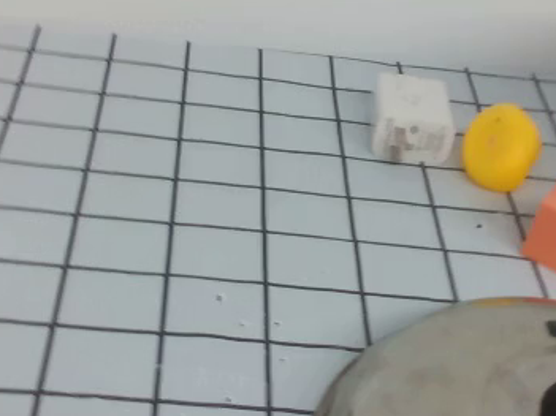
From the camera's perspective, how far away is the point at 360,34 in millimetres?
713

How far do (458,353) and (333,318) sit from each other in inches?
3.07

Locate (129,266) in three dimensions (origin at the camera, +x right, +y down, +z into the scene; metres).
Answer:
(-0.077, 0.030, 0.494)

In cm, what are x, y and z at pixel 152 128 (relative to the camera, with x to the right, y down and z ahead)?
(-7.8, -5.0, 60.4)

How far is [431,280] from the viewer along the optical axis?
1.694 feet

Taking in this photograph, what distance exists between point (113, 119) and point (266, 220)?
13.3cm

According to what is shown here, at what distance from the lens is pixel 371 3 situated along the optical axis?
0.699m

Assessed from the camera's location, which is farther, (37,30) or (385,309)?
(37,30)

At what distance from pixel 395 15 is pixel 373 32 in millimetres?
20

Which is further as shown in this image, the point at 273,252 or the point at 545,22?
the point at 545,22

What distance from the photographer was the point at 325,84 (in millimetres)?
680

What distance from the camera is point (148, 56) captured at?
0.680 metres

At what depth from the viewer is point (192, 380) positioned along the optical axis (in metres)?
0.434

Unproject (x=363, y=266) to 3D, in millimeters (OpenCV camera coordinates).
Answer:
(47, 32, 519)

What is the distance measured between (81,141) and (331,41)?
0.222 meters

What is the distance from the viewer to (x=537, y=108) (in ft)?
2.269

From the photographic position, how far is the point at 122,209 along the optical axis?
0.532 metres

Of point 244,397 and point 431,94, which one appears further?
point 431,94

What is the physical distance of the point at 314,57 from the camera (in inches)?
27.99

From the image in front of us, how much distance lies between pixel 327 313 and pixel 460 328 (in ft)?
0.234

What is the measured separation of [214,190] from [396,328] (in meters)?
0.144
